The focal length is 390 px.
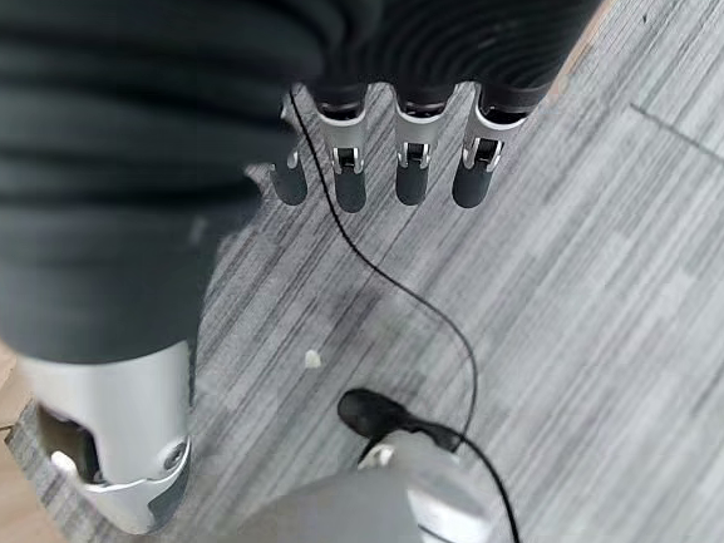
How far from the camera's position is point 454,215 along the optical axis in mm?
626

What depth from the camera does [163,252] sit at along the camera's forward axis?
0.067 m

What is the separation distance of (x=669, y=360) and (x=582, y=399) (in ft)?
0.450

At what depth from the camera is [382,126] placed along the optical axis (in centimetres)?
64.2

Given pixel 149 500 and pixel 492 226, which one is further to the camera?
pixel 492 226

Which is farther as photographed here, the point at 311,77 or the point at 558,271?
the point at 558,271

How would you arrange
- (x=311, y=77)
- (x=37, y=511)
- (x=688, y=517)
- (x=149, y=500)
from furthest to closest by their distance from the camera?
1. (x=688, y=517)
2. (x=37, y=511)
3. (x=149, y=500)
4. (x=311, y=77)

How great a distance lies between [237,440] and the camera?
584mm

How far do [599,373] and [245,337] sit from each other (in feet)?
1.744

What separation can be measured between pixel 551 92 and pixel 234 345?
0.630 m

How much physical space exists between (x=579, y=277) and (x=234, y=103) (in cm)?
65.4

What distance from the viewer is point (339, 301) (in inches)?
24.00

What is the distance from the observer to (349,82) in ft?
0.279

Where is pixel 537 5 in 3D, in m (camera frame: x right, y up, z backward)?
(0.027, 0.041, -0.066)

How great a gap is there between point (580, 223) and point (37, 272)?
0.683 metres

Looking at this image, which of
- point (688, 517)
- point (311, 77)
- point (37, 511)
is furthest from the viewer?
point (688, 517)

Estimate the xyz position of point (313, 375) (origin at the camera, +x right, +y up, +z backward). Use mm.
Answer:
(-76, -161, -596)

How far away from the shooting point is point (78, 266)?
0.195ft

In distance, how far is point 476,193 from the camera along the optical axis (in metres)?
0.187

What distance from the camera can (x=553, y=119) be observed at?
0.644 metres

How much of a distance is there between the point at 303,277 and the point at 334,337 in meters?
0.106

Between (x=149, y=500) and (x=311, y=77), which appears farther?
(x=149, y=500)

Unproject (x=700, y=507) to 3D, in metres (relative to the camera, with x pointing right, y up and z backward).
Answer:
(0.488, -0.340, -0.573)
